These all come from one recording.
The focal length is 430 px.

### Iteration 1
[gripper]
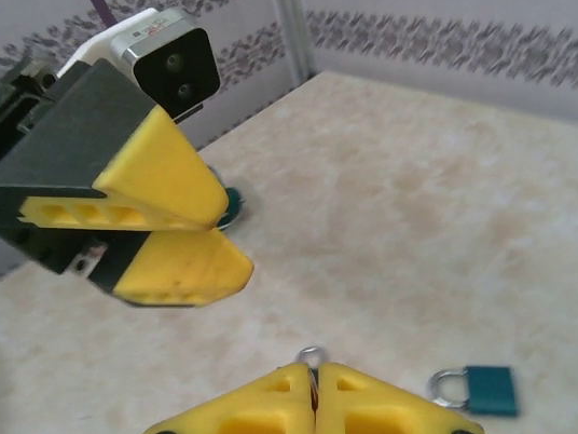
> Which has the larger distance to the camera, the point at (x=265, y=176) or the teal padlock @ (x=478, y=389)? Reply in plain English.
That's the point at (x=265, y=176).
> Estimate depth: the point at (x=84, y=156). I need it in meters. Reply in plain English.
The point at (x=84, y=156) sits about 0.129 meters away.
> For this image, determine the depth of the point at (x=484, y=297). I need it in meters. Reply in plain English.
Somewhere near 0.378 meters.
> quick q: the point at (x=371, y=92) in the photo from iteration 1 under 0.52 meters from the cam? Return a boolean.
false
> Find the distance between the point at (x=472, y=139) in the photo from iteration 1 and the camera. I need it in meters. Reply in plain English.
0.554 meters or so.

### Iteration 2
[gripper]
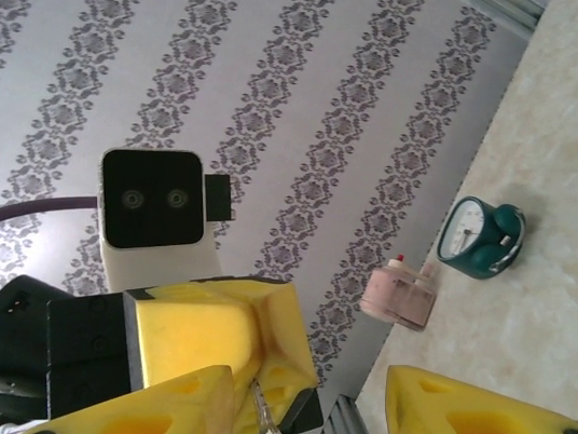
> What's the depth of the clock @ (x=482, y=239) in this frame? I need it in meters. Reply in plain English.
It's roughly 0.446 meters from the lens.

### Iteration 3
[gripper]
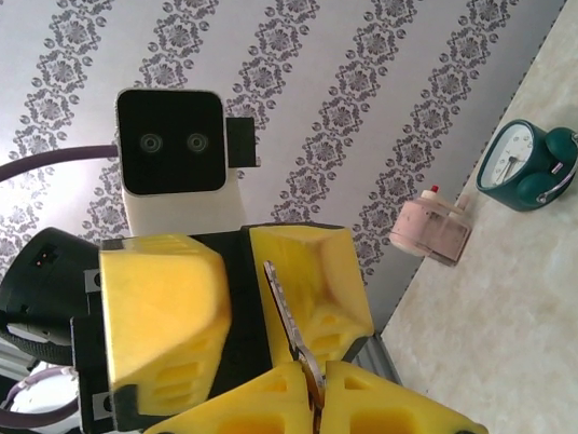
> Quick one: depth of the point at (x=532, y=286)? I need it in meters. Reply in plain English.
0.398 meters from the camera.
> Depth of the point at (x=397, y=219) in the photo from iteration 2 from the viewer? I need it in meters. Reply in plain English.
I'd estimate 0.731 meters.
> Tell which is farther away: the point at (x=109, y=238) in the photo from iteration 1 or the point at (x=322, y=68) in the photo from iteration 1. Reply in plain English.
The point at (x=322, y=68) in the photo from iteration 1 lies farther out.
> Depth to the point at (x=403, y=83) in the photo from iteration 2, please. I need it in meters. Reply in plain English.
Somewhere near 0.715 meters.
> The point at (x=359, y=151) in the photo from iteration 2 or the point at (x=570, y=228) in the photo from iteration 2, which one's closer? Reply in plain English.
The closer one is the point at (x=570, y=228) in the photo from iteration 2.
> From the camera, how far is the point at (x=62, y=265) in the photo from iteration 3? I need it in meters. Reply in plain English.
It's 0.222 meters away.
